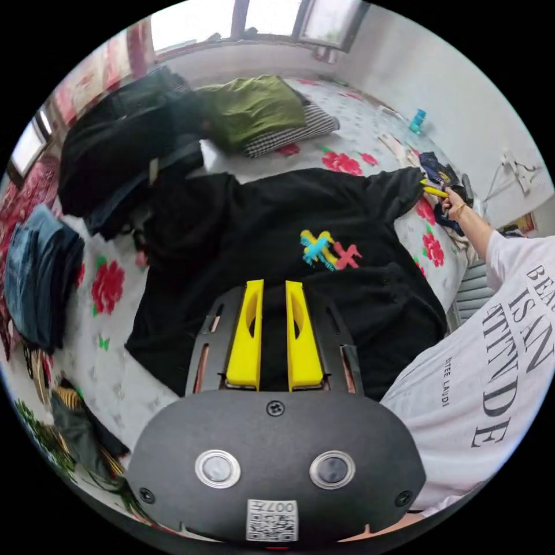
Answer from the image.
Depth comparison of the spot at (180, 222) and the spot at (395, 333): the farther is the spot at (395, 333).
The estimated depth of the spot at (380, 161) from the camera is 45.6 cm.
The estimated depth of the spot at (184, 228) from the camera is 25.9 cm.
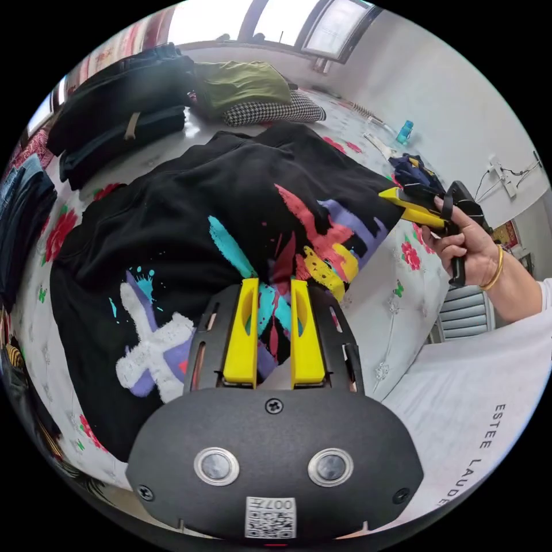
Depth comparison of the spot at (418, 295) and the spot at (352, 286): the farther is the spot at (418, 295).
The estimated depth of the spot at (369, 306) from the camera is 23.8 cm.
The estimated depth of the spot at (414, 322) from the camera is 25.7 cm.
